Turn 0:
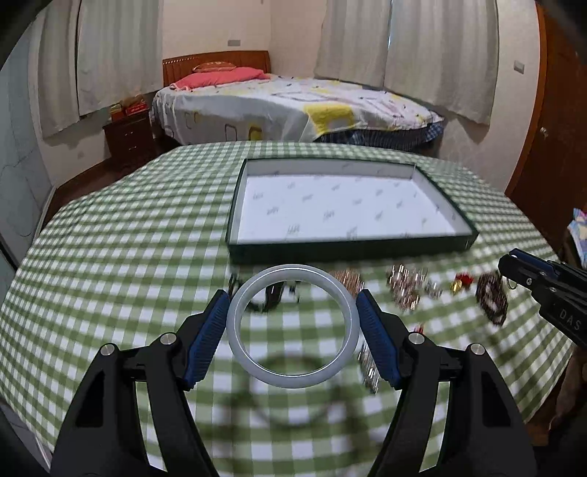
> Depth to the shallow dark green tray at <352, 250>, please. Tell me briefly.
Maybe 231 millimeters.
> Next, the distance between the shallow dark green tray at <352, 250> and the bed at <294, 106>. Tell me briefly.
I'd say 529 millimeters.
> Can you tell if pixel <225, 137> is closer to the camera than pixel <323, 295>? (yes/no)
No
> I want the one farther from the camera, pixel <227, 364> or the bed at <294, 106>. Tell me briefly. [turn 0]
The bed at <294, 106>.
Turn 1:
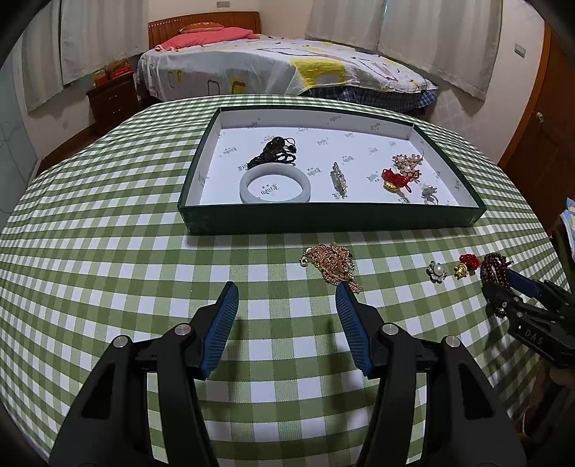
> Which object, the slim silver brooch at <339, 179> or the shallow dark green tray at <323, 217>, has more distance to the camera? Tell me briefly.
The slim silver brooch is the more distant one.
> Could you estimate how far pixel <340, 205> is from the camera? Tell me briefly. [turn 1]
About 164 millimeters.
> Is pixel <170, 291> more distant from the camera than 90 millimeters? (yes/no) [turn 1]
Yes
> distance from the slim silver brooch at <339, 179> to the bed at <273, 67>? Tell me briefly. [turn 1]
Somewhere around 468 millimeters.
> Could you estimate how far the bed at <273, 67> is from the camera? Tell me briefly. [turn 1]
It's 477 millimeters away.
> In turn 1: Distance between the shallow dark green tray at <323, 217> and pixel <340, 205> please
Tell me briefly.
~18 millimeters
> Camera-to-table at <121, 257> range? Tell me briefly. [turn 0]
231 millimeters, roughly.
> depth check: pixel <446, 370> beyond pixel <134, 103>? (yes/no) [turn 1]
No
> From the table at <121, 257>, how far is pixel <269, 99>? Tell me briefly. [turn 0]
They're about 656 millimeters apart.
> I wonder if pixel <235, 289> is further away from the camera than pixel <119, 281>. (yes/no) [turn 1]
No
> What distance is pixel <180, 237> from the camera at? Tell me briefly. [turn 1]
It's roughly 176 millimeters from the lens.
